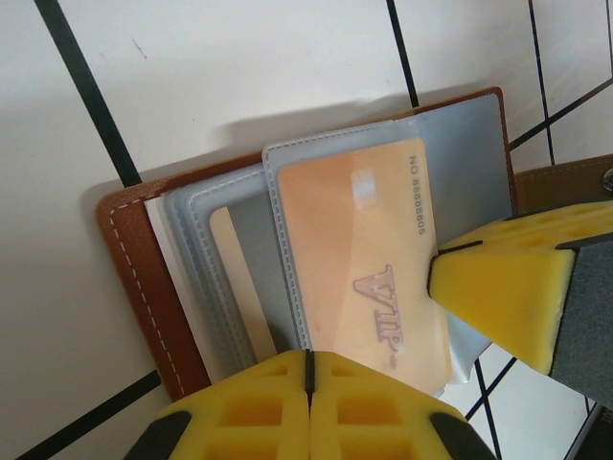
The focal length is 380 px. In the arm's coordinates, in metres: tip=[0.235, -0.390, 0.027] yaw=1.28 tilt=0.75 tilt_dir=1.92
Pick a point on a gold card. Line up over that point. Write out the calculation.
Gold card: pixel (356, 206)
Where the gripper would land: (274, 351)
Error right in the image ≈ 0.018 m
Error up in the image ≈ 0.040 m
Image right, in the arm's axes = (cos(yaw), sin(yaw)) = (cos(1.28), sin(1.28)) = (0.287, 0.958)
Image up, in the arm's axes = (-sin(yaw), cos(yaw)) = (-0.958, 0.287)
Move = error right × image right + error up × image up = 0.018 × (0.287, 0.958) + 0.040 × (-0.958, 0.287) = (-0.033, 0.029) m
Goal = tip + move = (0.235, -0.390) + (-0.033, 0.029) = (0.202, -0.361) m
Distance to move = √((-0.033)² + 0.029²) = 0.044 m
Lined up before the move (within 0.02 m)? 0.044 ≥ 0.02, so no
